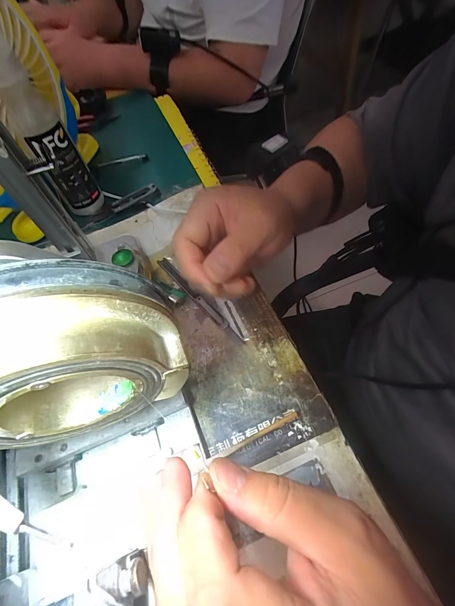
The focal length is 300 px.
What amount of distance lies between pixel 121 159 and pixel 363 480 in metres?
0.512

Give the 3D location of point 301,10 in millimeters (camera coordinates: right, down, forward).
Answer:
(169, -667, 677)

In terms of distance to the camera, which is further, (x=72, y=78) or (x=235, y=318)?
(x=72, y=78)

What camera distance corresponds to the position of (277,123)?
0.989 m

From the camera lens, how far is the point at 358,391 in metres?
0.346

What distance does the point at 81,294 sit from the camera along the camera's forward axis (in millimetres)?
118

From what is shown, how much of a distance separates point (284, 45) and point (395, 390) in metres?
0.768

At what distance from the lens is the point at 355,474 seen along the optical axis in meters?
0.243

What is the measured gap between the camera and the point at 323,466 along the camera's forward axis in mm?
248

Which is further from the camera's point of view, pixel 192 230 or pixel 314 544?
pixel 192 230

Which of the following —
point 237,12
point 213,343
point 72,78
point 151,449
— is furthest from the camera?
point 72,78

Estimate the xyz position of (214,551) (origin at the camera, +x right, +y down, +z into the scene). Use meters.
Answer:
(-0.004, 0.084, 0.100)

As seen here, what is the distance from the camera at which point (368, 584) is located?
10.7cm

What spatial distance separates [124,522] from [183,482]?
12.2 cm

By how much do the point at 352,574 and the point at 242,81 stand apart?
74.6 centimetres

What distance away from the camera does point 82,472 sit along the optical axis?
9.62 inches

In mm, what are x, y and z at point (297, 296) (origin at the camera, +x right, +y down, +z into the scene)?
(119, -11, 508)

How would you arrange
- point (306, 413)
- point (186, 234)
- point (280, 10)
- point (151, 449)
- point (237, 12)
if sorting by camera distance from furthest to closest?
1. point (280, 10)
2. point (237, 12)
3. point (306, 413)
4. point (151, 449)
5. point (186, 234)

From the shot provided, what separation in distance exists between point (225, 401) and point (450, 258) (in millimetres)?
238

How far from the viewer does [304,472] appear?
0.246 meters

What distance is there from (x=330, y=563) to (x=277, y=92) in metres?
0.981

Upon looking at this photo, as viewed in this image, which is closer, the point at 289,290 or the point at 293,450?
the point at 293,450

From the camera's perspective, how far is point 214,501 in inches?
4.59
